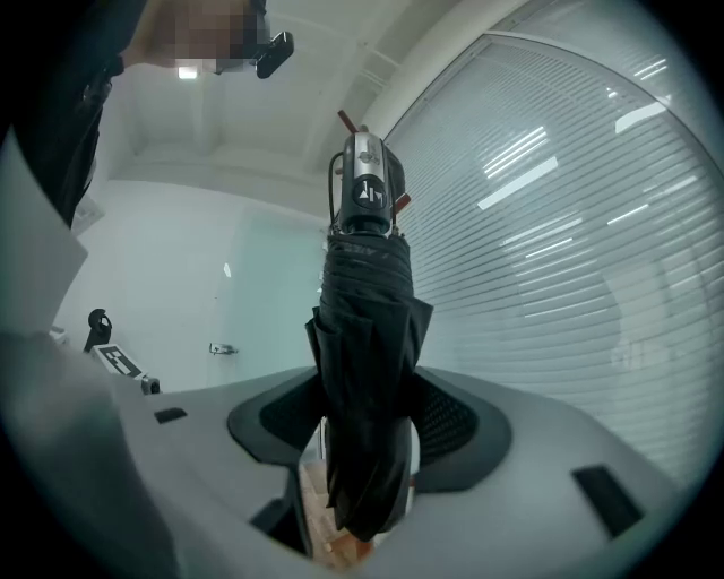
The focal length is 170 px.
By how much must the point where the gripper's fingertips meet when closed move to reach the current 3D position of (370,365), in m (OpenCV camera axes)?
(0.010, -0.013, -0.024)

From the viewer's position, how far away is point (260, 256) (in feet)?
4.418

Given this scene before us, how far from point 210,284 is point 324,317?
155.3 cm

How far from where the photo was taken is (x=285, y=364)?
4.025ft

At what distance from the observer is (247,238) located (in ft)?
4.331

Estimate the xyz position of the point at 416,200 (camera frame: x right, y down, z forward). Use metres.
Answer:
(0.201, -0.330, 0.601)

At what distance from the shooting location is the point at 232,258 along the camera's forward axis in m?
1.215

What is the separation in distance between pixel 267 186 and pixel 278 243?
2.565 feet

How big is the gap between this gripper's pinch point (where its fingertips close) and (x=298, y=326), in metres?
1.399

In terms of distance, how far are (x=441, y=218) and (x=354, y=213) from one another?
487mm

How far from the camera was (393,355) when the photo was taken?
0.083 metres

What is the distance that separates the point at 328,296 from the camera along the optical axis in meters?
0.084

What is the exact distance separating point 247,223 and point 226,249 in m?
0.319

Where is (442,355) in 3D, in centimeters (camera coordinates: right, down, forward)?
(20.4, 17.9, 40.3)

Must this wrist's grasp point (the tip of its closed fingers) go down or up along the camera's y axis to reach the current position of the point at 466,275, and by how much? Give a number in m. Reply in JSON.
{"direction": "up", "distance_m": 0.081}

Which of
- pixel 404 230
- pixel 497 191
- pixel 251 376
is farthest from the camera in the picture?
pixel 251 376

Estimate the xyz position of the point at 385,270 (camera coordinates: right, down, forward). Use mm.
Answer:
(10, -8, 85)

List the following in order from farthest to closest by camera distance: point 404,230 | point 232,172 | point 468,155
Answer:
1. point 232,172
2. point 404,230
3. point 468,155

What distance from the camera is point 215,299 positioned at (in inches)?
42.36

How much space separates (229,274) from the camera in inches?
46.21

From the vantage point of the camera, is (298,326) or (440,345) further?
(298,326)

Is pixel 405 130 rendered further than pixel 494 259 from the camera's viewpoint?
Yes

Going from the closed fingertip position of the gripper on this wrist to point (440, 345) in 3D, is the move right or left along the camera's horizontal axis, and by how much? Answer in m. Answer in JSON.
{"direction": "right", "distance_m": 0.208}

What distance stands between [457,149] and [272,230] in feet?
5.156

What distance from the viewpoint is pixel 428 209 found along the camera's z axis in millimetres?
540

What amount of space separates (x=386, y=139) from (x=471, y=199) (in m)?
0.823

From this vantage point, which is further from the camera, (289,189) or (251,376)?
(289,189)
